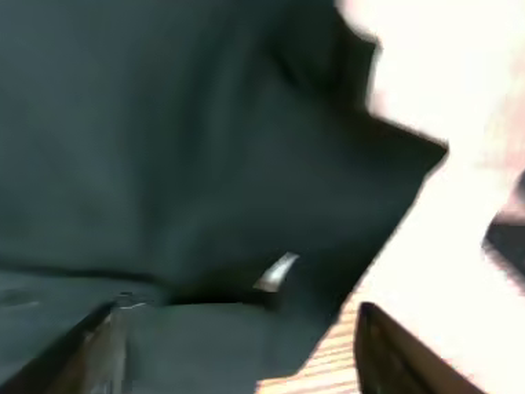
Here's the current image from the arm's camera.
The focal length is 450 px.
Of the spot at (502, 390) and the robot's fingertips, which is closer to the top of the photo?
The robot's fingertips
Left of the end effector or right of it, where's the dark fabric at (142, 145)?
Left
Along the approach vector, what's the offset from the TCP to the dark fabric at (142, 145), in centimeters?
13 centimeters
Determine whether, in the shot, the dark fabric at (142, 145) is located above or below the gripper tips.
Above
